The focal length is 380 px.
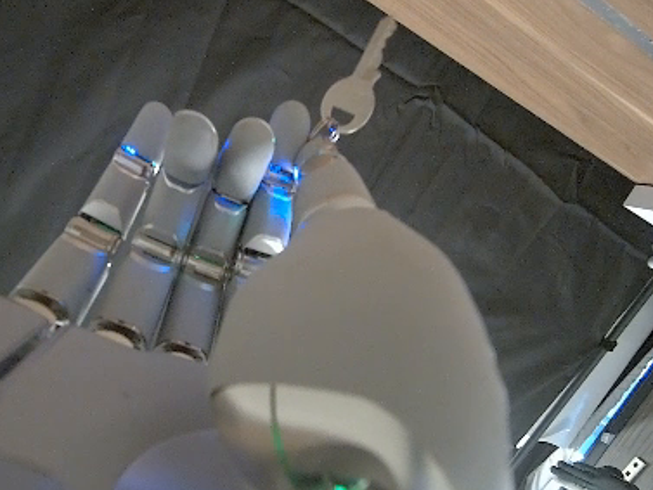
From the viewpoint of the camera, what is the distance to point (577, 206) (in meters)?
0.955

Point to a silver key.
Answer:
(359, 80)

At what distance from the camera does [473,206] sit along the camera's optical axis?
2.869 ft

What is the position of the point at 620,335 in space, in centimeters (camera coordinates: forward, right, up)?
(110.9, 70.3, -20.9)

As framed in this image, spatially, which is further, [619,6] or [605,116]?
[605,116]

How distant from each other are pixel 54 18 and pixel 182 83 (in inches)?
8.21

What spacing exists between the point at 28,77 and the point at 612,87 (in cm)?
84.8

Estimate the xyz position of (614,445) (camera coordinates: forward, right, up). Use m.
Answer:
(1.870, 1.172, -0.787)

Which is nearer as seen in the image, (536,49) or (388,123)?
(536,49)

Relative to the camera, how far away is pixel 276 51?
2.149ft

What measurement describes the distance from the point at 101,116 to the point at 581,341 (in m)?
1.168

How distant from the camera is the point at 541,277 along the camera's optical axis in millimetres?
983

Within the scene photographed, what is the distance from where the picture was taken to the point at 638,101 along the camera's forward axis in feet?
2.048

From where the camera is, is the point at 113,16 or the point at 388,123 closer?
the point at 113,16

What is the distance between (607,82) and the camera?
609mm

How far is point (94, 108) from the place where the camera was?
1.889ft

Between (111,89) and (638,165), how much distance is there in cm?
92.4

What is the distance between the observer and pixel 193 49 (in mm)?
608
